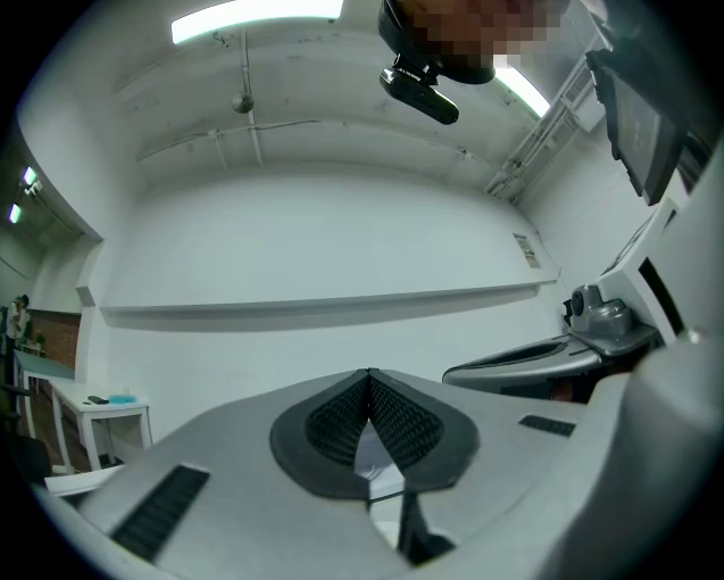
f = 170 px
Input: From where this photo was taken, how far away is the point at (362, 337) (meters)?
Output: 1.12 metres.
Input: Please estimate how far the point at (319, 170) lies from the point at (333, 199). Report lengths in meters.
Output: 0.50 metres.
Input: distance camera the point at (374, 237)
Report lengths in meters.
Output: 1.29 metres.
